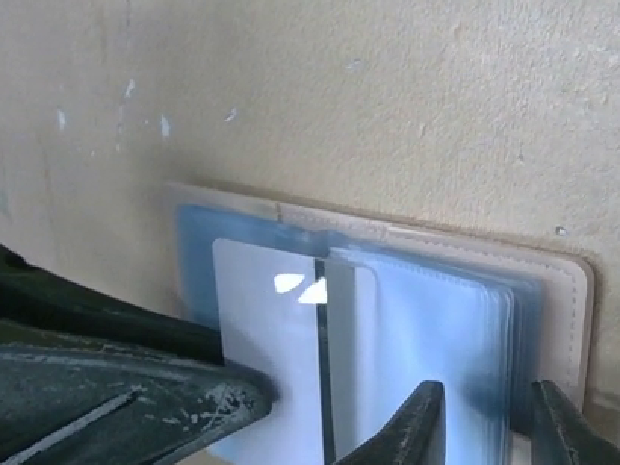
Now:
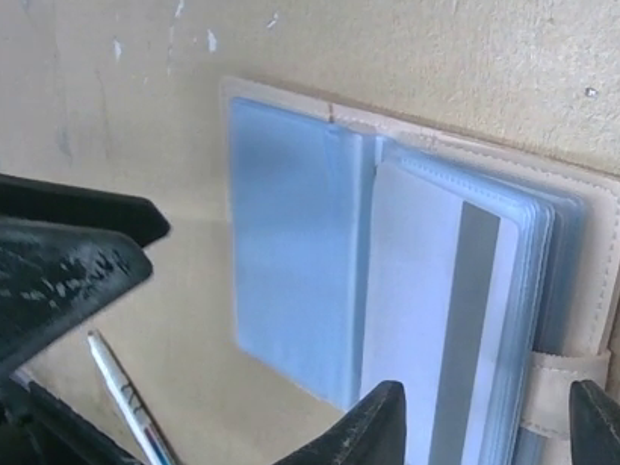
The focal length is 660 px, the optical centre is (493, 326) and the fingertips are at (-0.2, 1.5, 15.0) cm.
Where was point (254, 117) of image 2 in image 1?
[206, 221]
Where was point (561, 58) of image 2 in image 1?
[531, 195]
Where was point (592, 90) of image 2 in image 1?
[562, 229]
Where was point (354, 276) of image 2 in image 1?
[317, 381]
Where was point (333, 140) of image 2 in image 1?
[283, 237]
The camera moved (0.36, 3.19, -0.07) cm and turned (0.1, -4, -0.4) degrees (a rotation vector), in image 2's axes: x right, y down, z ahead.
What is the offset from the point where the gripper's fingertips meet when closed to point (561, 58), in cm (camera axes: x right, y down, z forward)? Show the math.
In image 1: (531, 195)
Lens distortion: small
Corrected for the turn = (531, 195) rotated by (-0.1, 4, 0.4) degrees = (578, 196)
Shift in y = 196 - 58 = 138 px
Pixels from centre = 196 - 326 = -130 px
Depth = (focal length × move down - pixels from centre × move ahead) / shift = (660 × 3.19 - (-130) × (-0.07)) / 138 = (2105.4 - 9.1) / 138 = 2096.3 / 138 = 15.2 cm
Right of the camera = (x - centre x) × depth / focal length = (561 - 493) × 15.2 / 660 = 1.6 cm
Down from the camera = (y - centre y) × depth / focal length = (58 - 326) × 15.2 / 660 = -6.2 cm
From the fingertips = (right, down, depth) - fingertips = (1.6, -6.2, 15.2) - (-0.2, 1.5, 15.0) = (1.8, -7.7, 0.2) cm
Would the fingertips close on that exact spot? no
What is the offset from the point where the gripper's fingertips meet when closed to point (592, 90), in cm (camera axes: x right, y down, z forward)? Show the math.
In image 1: (562, 229)
Lens distortion: small
Corrected for the turn = (562, 229) rotated by (-0.1, 4, 0.4) degrees = (610, 230)
Shift in y = 230 - 90 = 140 px
Pixels from centre = 230 - 326 = -96 px
Depth = (focal length × move down - pixels from centre × move ahead) / shift = (660 × 3.19 - (-96) × (-0.07)) / 140 = (2105.4 - 6.72) / 140 = 2098.68 / 140 = 15.0 cm
Right of the camera = (x - centre x) × depth / focal length = (592 - 493) × 15.0 / 660 = 2.2 cm
Down from the camera = (y - centre y) × depth / focal length = (90 - 326) × 15.0 / 660 = -5.4 cm
From the fingertips = (right, down, depth) - fingertips = (2.2, -5.4, 15.0) - (-0.2, 1.5, 15.0) = (2.4, -6.9, 0.0) cm
Would the fingertips close on that exact spot? no
